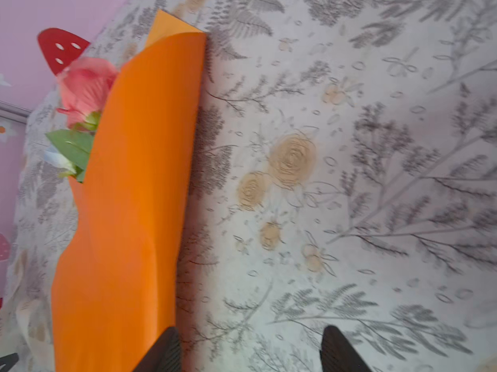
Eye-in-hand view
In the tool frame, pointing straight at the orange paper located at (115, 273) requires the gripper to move down.
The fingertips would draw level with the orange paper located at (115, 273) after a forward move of 12.4 centimetres.
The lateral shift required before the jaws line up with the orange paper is 11.9 centimetres left.
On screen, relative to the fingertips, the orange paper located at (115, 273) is higher.
